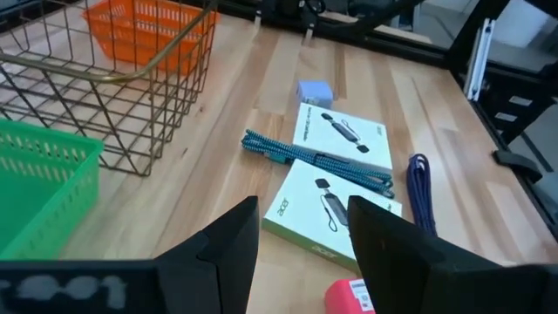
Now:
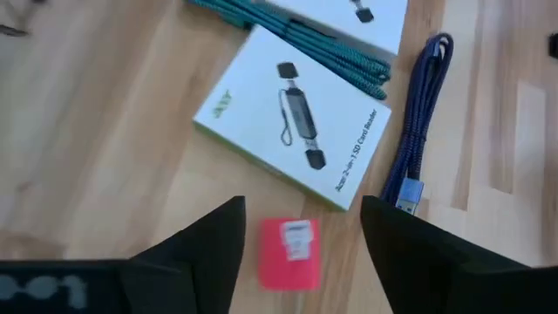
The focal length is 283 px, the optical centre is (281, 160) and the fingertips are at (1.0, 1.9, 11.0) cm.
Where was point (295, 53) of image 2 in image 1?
[324, 173]
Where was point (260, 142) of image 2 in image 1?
[315, 230]
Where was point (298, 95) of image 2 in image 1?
[333, 198]
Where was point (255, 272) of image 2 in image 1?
out of view
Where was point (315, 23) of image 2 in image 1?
[332, 155]
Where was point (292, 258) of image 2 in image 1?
[365, 308]
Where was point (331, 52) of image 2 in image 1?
[348, 171]
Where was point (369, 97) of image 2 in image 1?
[382, 196]
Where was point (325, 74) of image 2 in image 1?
[348, 184]
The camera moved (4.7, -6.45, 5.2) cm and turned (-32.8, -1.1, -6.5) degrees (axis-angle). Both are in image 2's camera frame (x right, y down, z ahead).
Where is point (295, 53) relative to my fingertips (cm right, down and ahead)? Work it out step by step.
In image 1: (324, 173)
Lens distortion: small
With the camera's turn undone = (324, 173) rotated by (32.8, 1.1, 6.5) degrees = (345, 2)
Parallax in y = 2 - 53 = -51 px
Pixels from centre = 2 - 160 = -158 px
Depth = (focal length · move down - pixels from centre · move ahead) / parallax = (283 · (-6.45) - (-158) · 5.2) / (-51) = (-1825.35 - (-821.6)) / (-51) = -1003.75 / (-51) = 19.7 cm
Right of the camera = (x - centre x) · depth / focal length = (295 - 281) · 19.7 / 283 = 1.0 cm
Down from the camera = (y - centre y) · depth / focal length = (53 - 160) · 19.7 / 283 = -7.4 cm
Offset = (right, down, depth) - fingertips = (1.0, -7.4, 19.7) - (1.0, 1.9, 11.0) = (0.0, -9.3, 8.7) cm
Between the fingers? no
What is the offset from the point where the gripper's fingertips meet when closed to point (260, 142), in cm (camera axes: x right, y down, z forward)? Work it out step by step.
In image 1: (315, 230)
Lens distortion: small
With the camera's turn undone = (315, 230) rotated by (32.8, 1.1, 6.5) degrees = (323, 67)
Parallax in y = 67 - 142 = -75 px
Pixels from centre = 67 - 160 = -93 px
Depth = (focal length · move down - pixels from centre · move ahead) / parallax = (283 · (-6.45) - (-93) · 5.2) / (-75) = (-1825.35 - (-483.6)) / (-75) = -1341.75 / (-75) = 17.9 cm
Right of the camera = (x - centre x) · depth / focal length = (260 - 281) · 17.9 / 283 = -1.3 cm
Down from the camera = (y - centre y) · depth / focal length = (142 - 160) · 17.9 / 283 = -1.1 cm
Offset = (right, down, depth) - fingertips = (-1.3, -1.1, 17.9) - (1.0, 1.9, 11.0) = (-2.3, -3.0, 6.9) cm
Between the fingers? no
